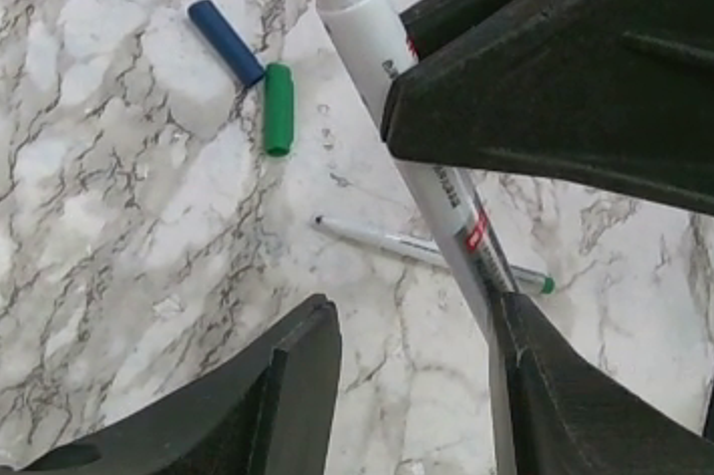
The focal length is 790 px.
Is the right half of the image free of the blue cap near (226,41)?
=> Yes.
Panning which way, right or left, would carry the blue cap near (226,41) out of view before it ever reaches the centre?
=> Right.
